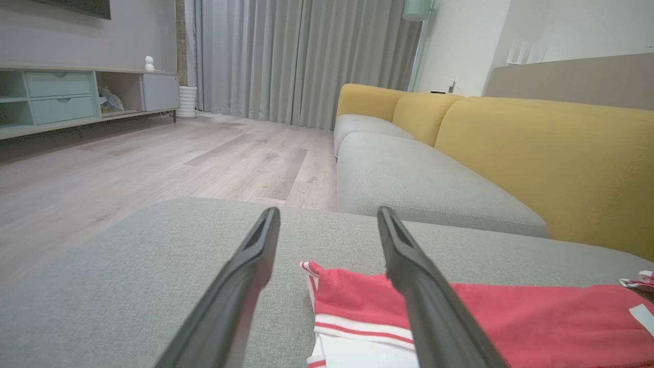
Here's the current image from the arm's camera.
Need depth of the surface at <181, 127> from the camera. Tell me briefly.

Maybe 8.2 ft.

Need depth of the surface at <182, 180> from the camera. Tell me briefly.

Maybe 4.4 ft.

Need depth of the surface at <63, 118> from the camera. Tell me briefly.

Maybe 4.8 ft.

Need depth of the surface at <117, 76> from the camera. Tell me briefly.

Maybe 6.6 ft.

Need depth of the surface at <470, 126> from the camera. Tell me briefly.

Maybe 4.1 ft.

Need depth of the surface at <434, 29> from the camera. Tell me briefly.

Maybe 9.0 ft.

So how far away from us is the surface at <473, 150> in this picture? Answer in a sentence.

The surface at <473, 150> sits about 3.9 ft away.

